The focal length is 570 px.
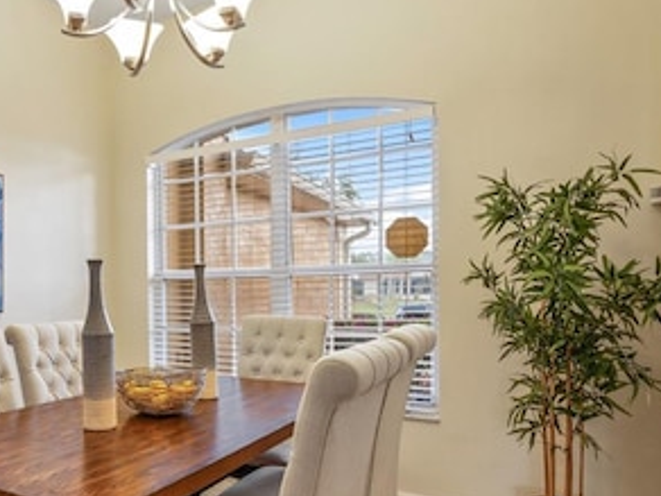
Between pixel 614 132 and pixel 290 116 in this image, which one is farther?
pixel 290 116

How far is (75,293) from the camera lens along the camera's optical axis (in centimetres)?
350

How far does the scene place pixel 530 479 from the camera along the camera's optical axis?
303 centimetres

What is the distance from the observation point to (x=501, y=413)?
122 inches

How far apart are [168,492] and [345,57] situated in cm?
290

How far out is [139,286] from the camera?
3823 mm

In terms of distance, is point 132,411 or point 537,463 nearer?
point 132,411

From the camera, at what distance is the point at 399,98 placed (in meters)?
3.40

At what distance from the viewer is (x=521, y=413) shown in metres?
2.82

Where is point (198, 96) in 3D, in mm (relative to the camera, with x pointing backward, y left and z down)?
(-3786, 918, -997)

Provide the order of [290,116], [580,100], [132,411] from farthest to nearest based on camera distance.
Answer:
[290,116]
[580,100]
[132,411]

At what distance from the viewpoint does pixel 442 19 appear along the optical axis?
11.1 feet

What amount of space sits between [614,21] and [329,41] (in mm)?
1352

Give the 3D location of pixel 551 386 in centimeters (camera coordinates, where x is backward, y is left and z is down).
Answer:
(-264, -86, 59)

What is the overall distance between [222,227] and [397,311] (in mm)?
1252

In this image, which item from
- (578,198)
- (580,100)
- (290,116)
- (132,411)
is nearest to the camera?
(132,411)

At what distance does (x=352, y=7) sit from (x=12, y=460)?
10.1ft

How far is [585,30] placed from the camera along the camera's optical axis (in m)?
3.15

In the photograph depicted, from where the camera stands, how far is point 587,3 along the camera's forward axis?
3.16 meters

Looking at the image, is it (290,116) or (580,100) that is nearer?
(580,100)

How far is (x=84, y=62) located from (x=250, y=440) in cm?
320

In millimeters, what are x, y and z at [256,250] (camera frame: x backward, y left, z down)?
(-3733, 520, 24)

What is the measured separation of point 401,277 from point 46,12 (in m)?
2.71
